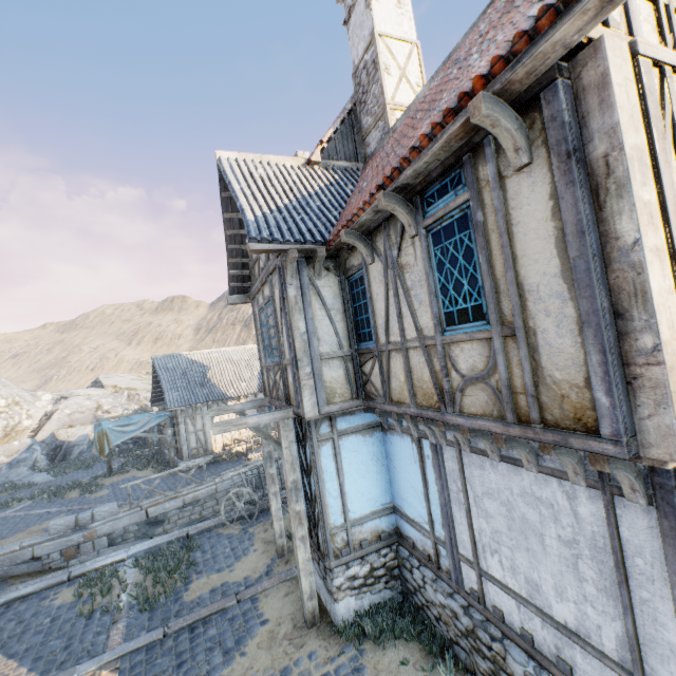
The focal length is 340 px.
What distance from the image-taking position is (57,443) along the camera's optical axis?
25.8 m

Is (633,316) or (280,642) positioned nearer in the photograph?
(633,316)

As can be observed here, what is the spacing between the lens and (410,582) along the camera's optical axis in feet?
21.0

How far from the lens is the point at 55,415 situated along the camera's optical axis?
27.2 meters

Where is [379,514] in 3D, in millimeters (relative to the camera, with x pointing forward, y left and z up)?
(6926, -855, -3625)

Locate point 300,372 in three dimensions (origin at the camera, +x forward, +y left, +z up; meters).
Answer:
(6.04, 0.67, -0.61)

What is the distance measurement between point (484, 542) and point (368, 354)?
3.25 metres

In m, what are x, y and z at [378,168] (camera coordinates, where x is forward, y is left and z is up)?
(6.09, -0.73, 3.05)

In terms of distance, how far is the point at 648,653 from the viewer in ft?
9.93

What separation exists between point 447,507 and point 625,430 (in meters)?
3.56

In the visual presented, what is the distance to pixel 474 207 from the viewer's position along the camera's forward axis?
3412 mm

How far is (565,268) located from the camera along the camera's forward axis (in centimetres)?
270

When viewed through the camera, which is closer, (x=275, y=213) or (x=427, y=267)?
(x=427, y=267)

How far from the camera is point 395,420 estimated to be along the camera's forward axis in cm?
632

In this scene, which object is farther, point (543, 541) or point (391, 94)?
point (391, 94)

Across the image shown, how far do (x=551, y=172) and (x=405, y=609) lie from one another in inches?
291

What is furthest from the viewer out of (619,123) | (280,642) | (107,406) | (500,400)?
(107,406)

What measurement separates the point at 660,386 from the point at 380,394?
3802 millimetres

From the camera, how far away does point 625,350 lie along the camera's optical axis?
2469 mm

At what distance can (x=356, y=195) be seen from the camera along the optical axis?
258 inches

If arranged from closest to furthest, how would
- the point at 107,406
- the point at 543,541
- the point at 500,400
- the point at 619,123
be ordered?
the point at 619,123 → the point at 500,400 → the point at 543,541 → the point at 107,406

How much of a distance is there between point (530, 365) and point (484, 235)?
1.35 meters

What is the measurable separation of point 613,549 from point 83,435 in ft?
108
